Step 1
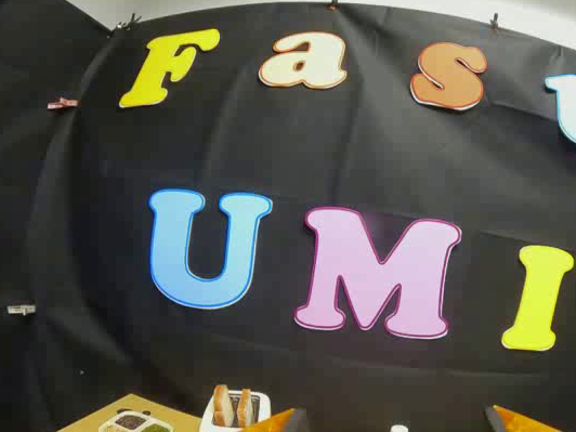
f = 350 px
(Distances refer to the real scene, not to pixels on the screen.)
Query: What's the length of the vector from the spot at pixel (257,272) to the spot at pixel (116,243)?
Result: about 40.4 cm
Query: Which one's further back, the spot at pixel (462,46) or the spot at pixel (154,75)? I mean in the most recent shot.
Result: the spot at pixel (154,75)
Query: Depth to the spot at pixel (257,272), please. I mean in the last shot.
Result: about 75.8 cm
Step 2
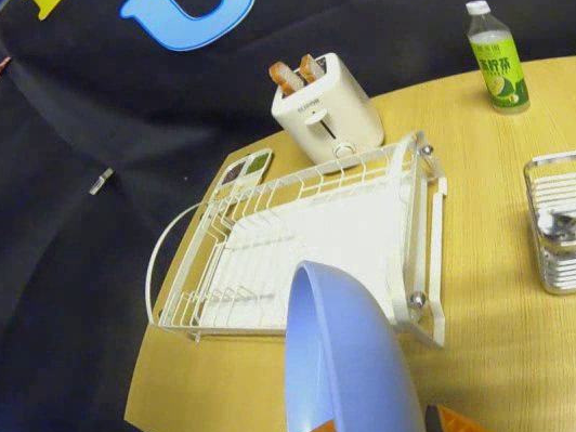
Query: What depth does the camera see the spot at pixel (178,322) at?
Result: about 54.1 cm
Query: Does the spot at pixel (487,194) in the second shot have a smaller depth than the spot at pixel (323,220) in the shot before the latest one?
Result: yes
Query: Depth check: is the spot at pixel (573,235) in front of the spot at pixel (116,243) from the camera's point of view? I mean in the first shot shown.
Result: yes
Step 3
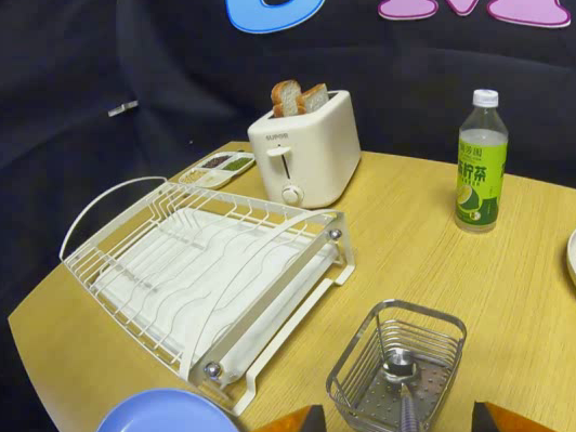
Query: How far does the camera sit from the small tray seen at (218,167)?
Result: about 77.2 cm
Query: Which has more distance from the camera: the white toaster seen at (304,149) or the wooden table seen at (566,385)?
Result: the white toaster
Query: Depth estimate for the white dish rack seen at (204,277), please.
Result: about 46.2 cm
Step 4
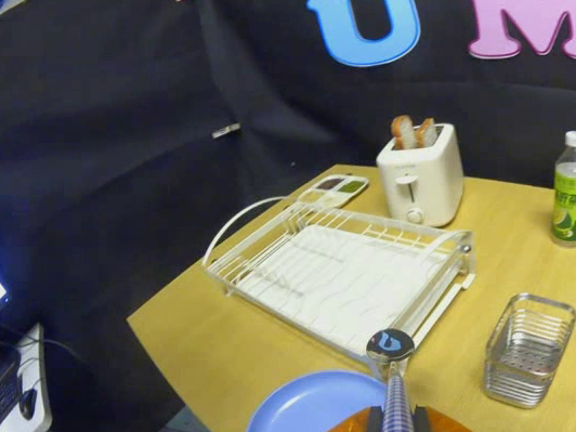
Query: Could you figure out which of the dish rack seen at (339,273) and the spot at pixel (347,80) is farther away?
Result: the spot at pixel (347,80)
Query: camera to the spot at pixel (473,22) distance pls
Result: about 54.8 cm
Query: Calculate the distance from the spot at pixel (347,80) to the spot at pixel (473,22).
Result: about 36.9 cm
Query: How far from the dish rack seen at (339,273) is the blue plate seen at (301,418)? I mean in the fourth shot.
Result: about 28.0 cm
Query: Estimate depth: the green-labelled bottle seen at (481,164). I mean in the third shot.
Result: about 35.8 cm
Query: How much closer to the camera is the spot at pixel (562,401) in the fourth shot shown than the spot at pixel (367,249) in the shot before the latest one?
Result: 21.5 cm
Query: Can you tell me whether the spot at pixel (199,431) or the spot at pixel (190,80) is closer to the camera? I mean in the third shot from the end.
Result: the spot at pixel (199,431)
